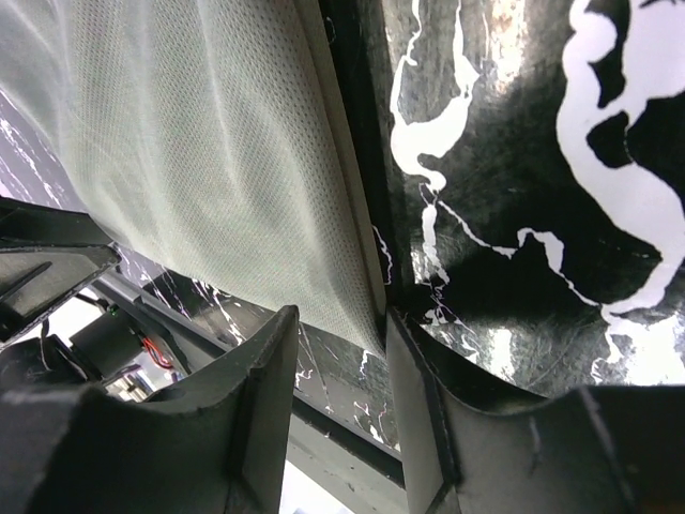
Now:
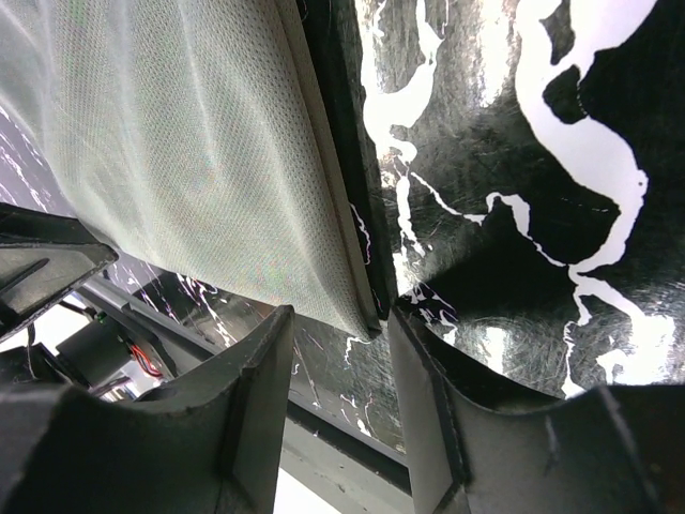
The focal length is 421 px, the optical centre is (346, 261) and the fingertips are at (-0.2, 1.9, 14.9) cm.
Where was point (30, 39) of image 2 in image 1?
[46, 44]
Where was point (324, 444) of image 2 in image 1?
[336, 446]
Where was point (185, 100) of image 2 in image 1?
[205, 117]
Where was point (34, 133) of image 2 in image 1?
[50, 137]
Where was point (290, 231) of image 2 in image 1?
[309, 249]
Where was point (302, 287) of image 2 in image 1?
[319, 302]
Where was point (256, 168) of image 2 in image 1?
[277, 188]
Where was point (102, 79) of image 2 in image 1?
[119, 90]
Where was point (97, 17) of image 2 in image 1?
[116, 29]
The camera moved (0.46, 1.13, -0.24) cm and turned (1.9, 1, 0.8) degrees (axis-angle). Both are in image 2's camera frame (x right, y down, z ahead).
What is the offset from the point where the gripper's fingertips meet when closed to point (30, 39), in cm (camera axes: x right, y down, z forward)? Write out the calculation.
Same point in image 1: (46, 44)
Lens distortion: small
Without the rotation = (46, 44) rotated by (-1.9, -1, -0.8) degrees = (37, 63)
Disparity in y = 63 - 39 = 24 px
Pixels from centre = 63 - 261 = -198 px
Depth = (focal length * move down - pixels from centre * move ahead) / disparity = (421 * 1.13 - (-198) * (-0.24)) / 24 = (475.73 - 47.52) / 24 = 428.21 / 24 = 17.8 cm
Right of the camera: about -13.6 cm
Down from the camera: about -9.5 cm
From the fingertips = (right, down, depth) - fingertips = (-13.6, -9.5, 17.8) - (-0.2, 1.9, 14.9) = (-13.4, -11.4, 2.9) cm
If I closed now, would that point be between the fingertips? no
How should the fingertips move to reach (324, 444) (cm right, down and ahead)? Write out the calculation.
Same point in image 1: (336, 446)
Lens distortion: small
Without the rotation = (336, 446) rotated by (-1.9, -1, -0.8) degrees = (331, 463)
Disparity in y = 463 - 444 = 19 px
Pixels from centre = 463 - 261 = 202 px
Depth = (focal length * move down - pixels from centre * move ahead) / disparity = (421 * 1.13 - 202 * (-0.24)) / 19 = (475.73 - (-48.48)) / 19 = 524.21 / 19 = 27.6 cm
Right of the camera = (x - centre x) * depth / focal length = (324 - 346) * 27.6 / 421 = -1.4 cm
Down from the camera = (y - centre y) * depth / focal length = (444 - 261) * 27.6 / 421 = 12.0 cm
From the fingertips = (right, down, depth) - fingertips = (-1.4, 12.0, 27.6) - (-0.2, 1.9, 14.9) = (-1.2, 10.1, 12.7) cm
If I closed now, would that point be between the fingertips? no
